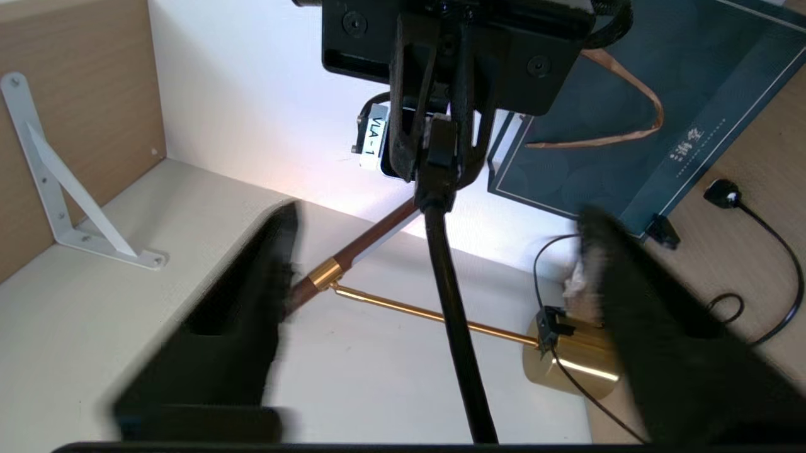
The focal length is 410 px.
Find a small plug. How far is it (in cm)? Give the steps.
Position in the image: (724, 192)
Edge pixels: (709, 186), (739, 201)
Size in the image = √((739 − 709)² + (201 − 186)²) = 34 px
Physical size ≈ 3.7 cm
Depth = focal length × physical size ÷ size in the image = 410 × 3.7 ÷ 34 = 44.6 cm
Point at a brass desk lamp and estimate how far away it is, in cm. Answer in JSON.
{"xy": [573, 358], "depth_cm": 57.0}
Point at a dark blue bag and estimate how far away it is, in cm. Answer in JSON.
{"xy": [630, 94], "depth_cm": 49.9}
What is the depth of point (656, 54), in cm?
47.5
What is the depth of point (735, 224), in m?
0.47
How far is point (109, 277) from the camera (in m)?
0.59
